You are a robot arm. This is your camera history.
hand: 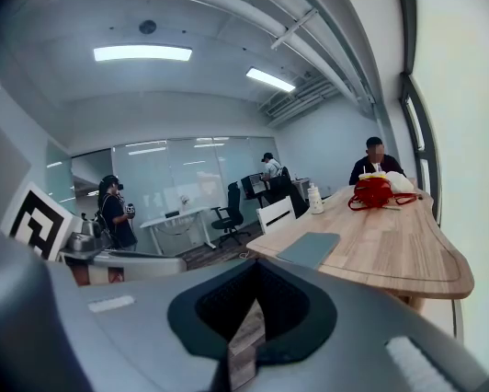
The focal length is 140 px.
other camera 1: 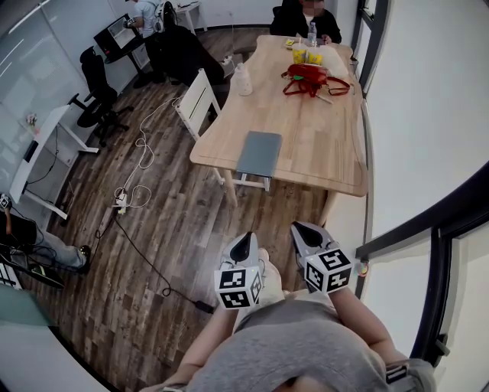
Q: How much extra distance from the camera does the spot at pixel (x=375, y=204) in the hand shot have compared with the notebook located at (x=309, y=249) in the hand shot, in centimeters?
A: 11cm.
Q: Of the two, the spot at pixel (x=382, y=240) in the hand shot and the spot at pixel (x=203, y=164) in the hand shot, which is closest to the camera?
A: The spot at pixel (x=382, y=240) in the hand shot, by the look of it.
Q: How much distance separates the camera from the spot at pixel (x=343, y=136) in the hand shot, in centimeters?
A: The spot at pixel (x=343, y=136) in the hand shot sits about 267cm away.
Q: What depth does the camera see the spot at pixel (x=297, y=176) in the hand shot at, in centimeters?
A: Close to 410cm.
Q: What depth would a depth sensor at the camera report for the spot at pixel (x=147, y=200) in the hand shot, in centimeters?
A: 241cm from the camera.
